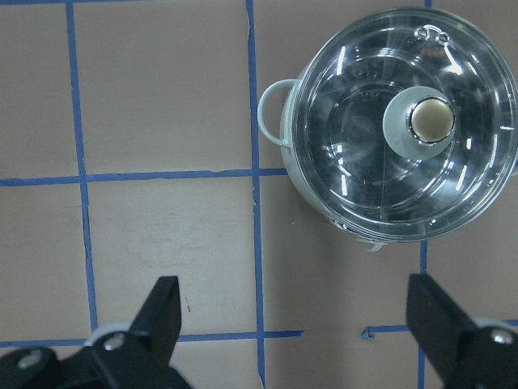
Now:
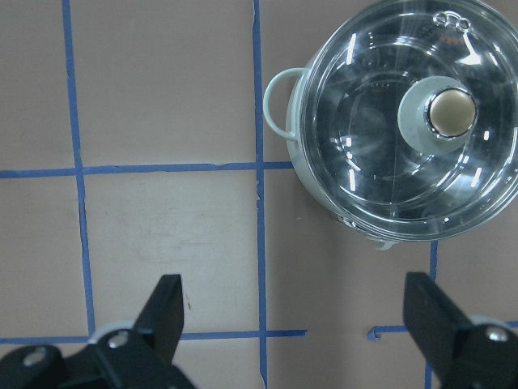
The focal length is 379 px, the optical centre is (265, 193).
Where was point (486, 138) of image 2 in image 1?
[468, 145]
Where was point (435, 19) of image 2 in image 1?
[416, 33]
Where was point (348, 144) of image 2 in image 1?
[339, 151]
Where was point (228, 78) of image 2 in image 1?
[225, 89]
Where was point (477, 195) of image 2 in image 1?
[460, 198]
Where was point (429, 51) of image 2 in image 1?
[413, 62]
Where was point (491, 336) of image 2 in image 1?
on the gripper
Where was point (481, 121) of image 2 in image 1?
[462, 128]
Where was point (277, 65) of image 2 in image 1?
[271, 76]
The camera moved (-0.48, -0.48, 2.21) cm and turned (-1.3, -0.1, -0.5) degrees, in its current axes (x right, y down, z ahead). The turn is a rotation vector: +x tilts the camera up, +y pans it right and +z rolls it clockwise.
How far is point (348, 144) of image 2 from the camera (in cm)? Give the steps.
Same point in image 1: (339, 151)
Lens distortion: small
With the camera's turn undone = (339, 151) rotated by (1.3, 0.1, 0.5) degrees = (340, 143)
Disparity in x = 340 - 348 = -8 px, too small to triangulate
Estimated depth ~ 45.9 cm
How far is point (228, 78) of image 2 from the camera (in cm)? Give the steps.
Same point in image 1: (225, 89)
Lens distortion: small
With the camera's turn undone = (225, 89) rotated by (1.3, 0.1, 0.5) degrees = (226, 79)
Disparity in x = 226 - 228 = -2 px, too small to triangulate
Estimated depth ~ 48.9 cm
